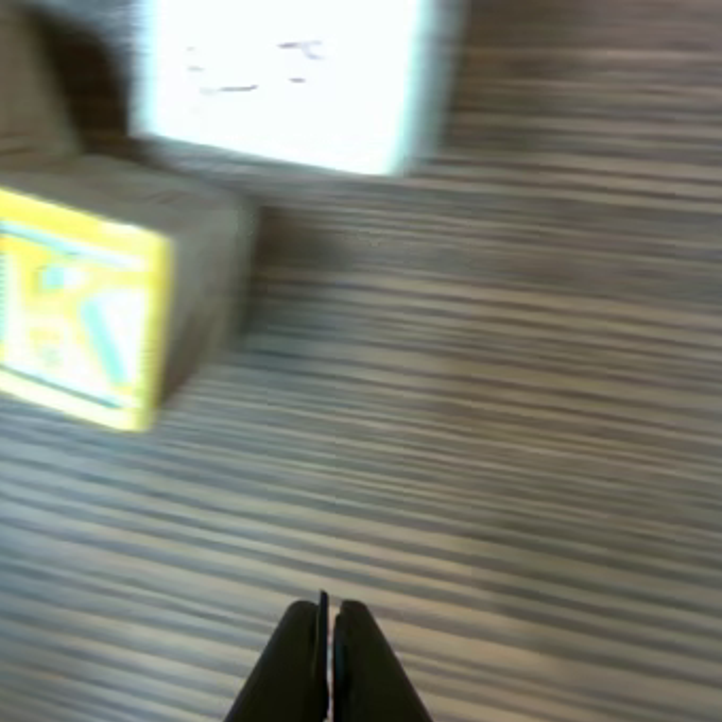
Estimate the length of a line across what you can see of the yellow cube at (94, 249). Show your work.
Real span ≈ 3.9 cm
Edge pixels: (54, 406), (117, 161)
Span in pixels = √((117 − 54)² + (406 − 161)²) = 253 px
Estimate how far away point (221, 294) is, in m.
0.107
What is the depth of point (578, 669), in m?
0.130
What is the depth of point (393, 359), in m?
0.114
